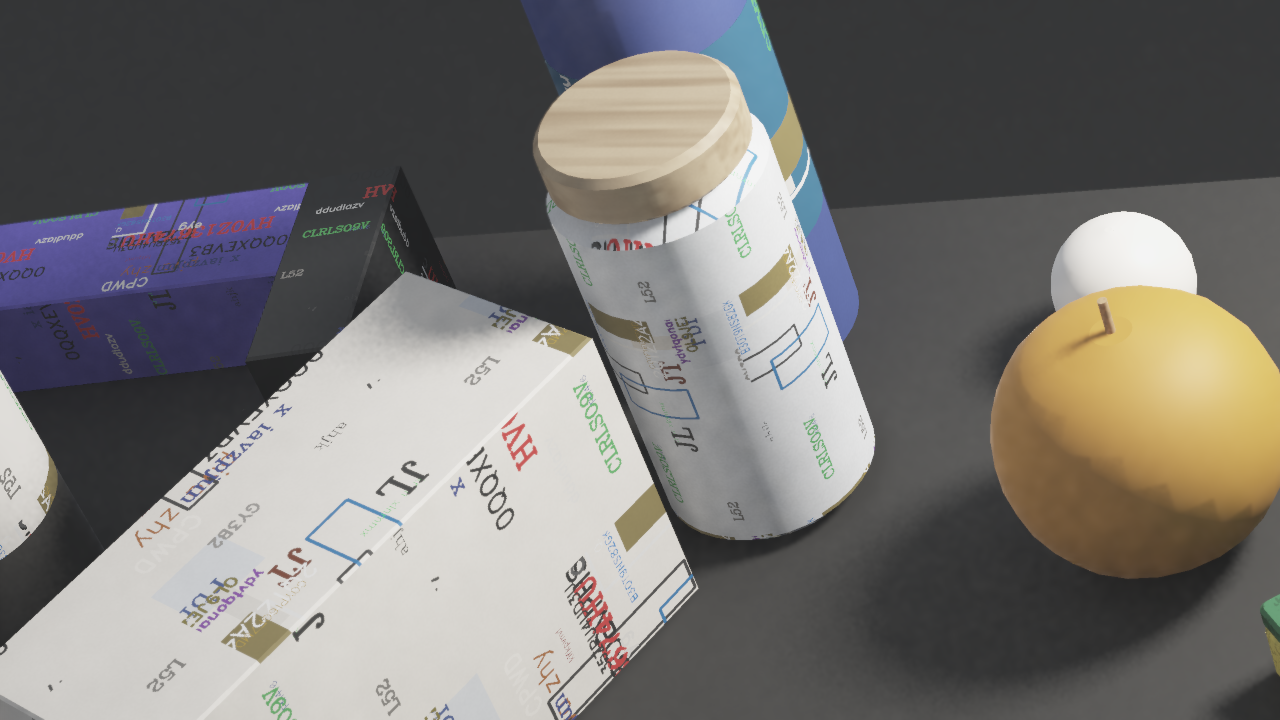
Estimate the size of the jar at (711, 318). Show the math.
True size ≈ 13.7 cm
Opposite edges: (615, 62), (792, 532)
Apparent size = √((792 − 615)² + (532 − 62)²) = 502 px
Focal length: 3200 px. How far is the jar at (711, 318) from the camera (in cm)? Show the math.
Distance = focal length × true size / apparent size = 3200 × 13.7 / 502 = 87.3 cm
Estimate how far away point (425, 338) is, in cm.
83.3
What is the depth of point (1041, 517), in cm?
79.6
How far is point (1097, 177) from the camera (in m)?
2.04
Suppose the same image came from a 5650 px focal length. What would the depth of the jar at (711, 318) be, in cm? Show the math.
Distance = focal length × true size / apparent size = 5650 × 13.7 / 502 = 154.2 cm
